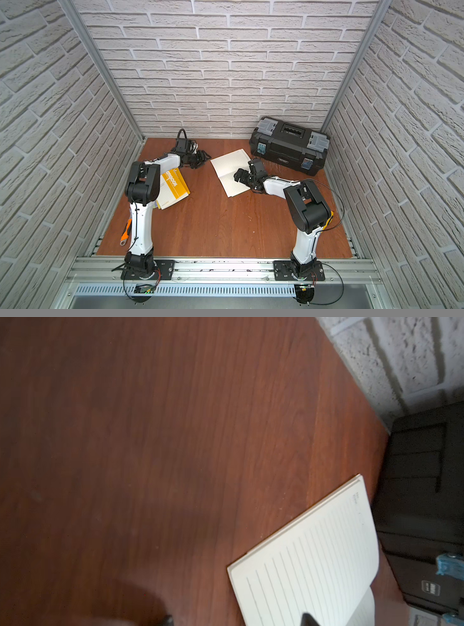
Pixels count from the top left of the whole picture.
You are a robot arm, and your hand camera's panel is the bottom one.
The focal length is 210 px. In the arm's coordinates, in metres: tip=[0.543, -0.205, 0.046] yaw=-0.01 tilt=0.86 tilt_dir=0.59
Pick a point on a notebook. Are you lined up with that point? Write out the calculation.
Notebook: pixel (311, 568)
Going straight down, the gripper lands at: (205, 601)
Error right in the image: about 0.103 m
Error up in the image: about -0.006 m (measured parallel to the ground, though from here the point appears above the landing spot)
Image right, in the arm's axes = (cos(yaw), sin(yaw)) = (cos(-0.01), sin(-0.01)) = (1.000, -0.010)
Image up, in the arm's axes = (-sin(yaw), cos(yaw)) = (0.010, 1.000)
Move = error right * image right + error up * image up = 0.103 * (1.000, -0.010) + (-0.006) * (0.010, 1.000) = (0.103, -0.007) m
Target = tip + move = (0.543, -0.205) + (0.103, -0.007) = (0.646, -0.212) m
Distance to move = sqrt(0.103^2 + (-0.007)^2) = 0.103 m
Lined up (within 0.02 m)? 0.103 >= 0.02, so no
